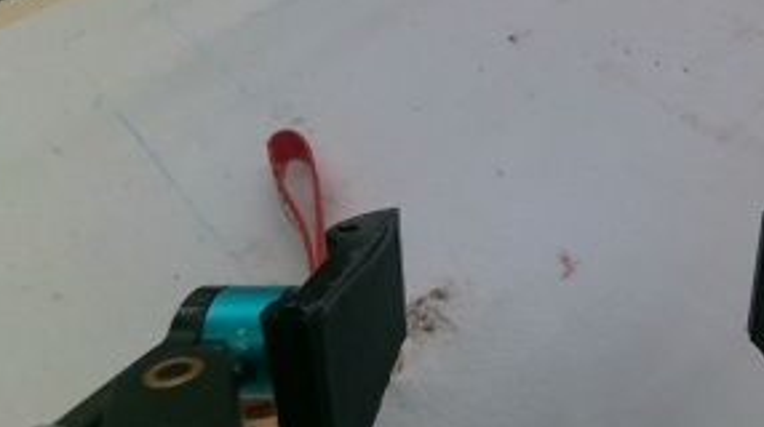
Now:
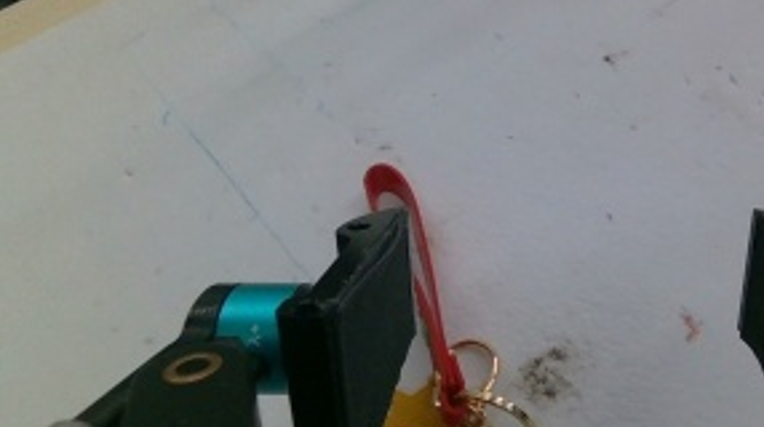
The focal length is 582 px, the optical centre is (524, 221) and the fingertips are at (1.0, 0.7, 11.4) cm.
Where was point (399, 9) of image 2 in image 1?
[324, 3]
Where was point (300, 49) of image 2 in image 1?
[229, 40]
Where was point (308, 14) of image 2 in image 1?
[240, 10]
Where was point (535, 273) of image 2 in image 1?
[425, 224]
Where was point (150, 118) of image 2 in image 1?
[83, 104]
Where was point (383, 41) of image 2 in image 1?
[307, 30]
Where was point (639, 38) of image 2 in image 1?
[544, 20]
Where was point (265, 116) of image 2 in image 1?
[190, 97]
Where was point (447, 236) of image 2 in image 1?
[346, 195]
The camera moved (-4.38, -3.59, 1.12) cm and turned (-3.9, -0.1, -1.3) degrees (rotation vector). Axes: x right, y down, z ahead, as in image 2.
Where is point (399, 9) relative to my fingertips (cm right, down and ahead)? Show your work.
In image 1: (324, 3)
Lens distortion: small
Without the rotation = (324, 3) rotated by (3.9, 0.1, 1.3) degrees = (325, -48)
Shift in x = 325 - 399 = -74 px
Pixels from centre = 325 - 524 = -199 px
Depth = (focal length * move right - pixels from centre * move ahead) / shift = (582 * (-4.38) - (-199) * 1.12) / (-74) = (-2549.16 - (-222.88)) / (-74) = -2326.28 / (-74) = 31.4 cm
Right of the camera = (x - centre x) * depth / focal length = (399 - 524) * 31.4 / 582 = -6.7 cm
Down from the camera = (y - centre y) * depth / focal length = (9 - 221) * 31.4 / 582 = -11.4 cm
Offset = (right, down, depth) - fingertips = (-6.7, -11.4, 31.4) - (1.0, 0.7, 11.4) = (-7.7, -12.1, 20.0) cm
Would closing now pinch that exact spot? no
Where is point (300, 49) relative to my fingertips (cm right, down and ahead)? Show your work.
In image 1: (229, 40)
Lens distortion: small
Without the rotation = (229, 40) rotated by (3.9, 0.1, 1.3) degrees = (228, -11)
Shift in x = 228 - 300 = -72 px
Pixels from centre = 228 - 524 = -296 px
Depth = (focal length * move right - pixels from centre * move ahead) / shift = (582 * (-4.38) - (-296) * 1.12) / (-72) = (-2549.16 - (-331.52)) / (-72) = -2217.64 / (-72) = 30.8 cm
Right of the camera = (x - centre x) * depth / focal length = (300 - 524) * 30.8 / 582 = -11.9 cm
Down from the camera = (y - centre y) * depth / focal length = (49 - 221) * 30.8 / 582 = -9.1 cm
Offset = (right, down, depth) - fingertips = (-11.9, -9.1, 30.8) - (1.0, 0.7, 11.4) = (-12.9, -9.8, 19.4) cm
Would closing now pinch that exact spot? no
